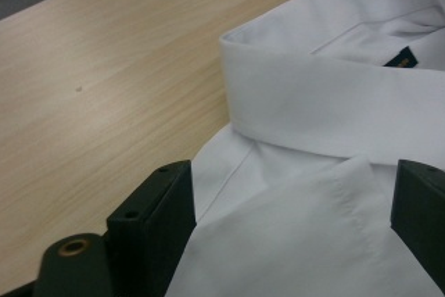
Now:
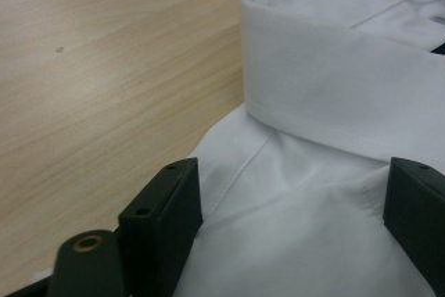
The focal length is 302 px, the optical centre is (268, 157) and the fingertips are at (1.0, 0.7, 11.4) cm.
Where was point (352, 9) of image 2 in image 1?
[315, 35]
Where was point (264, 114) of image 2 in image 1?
[245, 129]
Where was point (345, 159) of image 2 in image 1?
[315, 160]
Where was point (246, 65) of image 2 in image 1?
[227, 91]
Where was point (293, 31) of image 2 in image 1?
[261, 60]
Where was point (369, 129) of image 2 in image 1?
[331, 134]
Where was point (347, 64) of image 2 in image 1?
[307, 82]
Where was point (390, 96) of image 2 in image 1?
[345, 105]
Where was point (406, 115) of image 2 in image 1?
[360, 120]
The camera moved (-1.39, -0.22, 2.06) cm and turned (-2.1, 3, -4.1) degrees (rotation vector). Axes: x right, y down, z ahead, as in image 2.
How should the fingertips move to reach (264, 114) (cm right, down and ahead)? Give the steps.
In image 1: (245, 129)
Lens distortion: small
Without the rotation = (245, 129) rotated by (2.1, -3, 4.1) degrees = (231, 115)
Shift in x = 231 - 264 = -33 px
Pixels from centre = 231 - 268 = -37 px
Depth = (focal length * move right - pixels from centre * move ahead) / shift = (302 * (-1.39) - (-37) * 2.06) / (-33) = (-419.78 - (-76.22)) / (-33) = -343.56 / (-33) = 10.4 cm
Right of the camera = (x - centre x) * depth / focal length = (264 - 268) * 10.4 / 302 = -0.1 cm
Down from the camera = (y - centre y) * depth / focal length = (114 - 157) * 10.4 / 302 = -1.5 cm
Offset = (right, down, depth) - fingertips = (-0.1, -1.5, 10.4) - (1.0, 0.7, 11.4) = (-1.1, -2.2, -1.0) cm
If I closed now, would that point be between the fingertips? no
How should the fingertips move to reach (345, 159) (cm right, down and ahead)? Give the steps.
In image 1: (315, 160)
Lens distortion: small
Without the rotation = (315, 160) rotated by (2.1, -3, 4.1) degrees = (299, 152)
Shift in x = 299 - 345 = -46 px
Pixels from centre = 299 - 268 = 31 px
Depth = (focal length * move right - pixels from centre * move ahead) / shift = (302 * (-1.39) - 31 * 2.06) / (-46) = (-419.78 - 63.86) / (-46) = -483.64 / (-46) = 10.5 cm
Right of the camera = (x - centre x) * depth / focal length = (345 - 268) * 10.5 / 302 = 2.7 cm
Down from the camera = (y - centre y) * depth / focal length = (159 - 157) * 10.5 / 302 = 0.1 cm
Offset = (right, down, depth) - fingertips = (2.7, 0.1, 10.5) - (1.0, 0.7, 11.4) = (1.7, -0.6, -0.9) cm
If I closed now, would that point be between the fingertips? yes
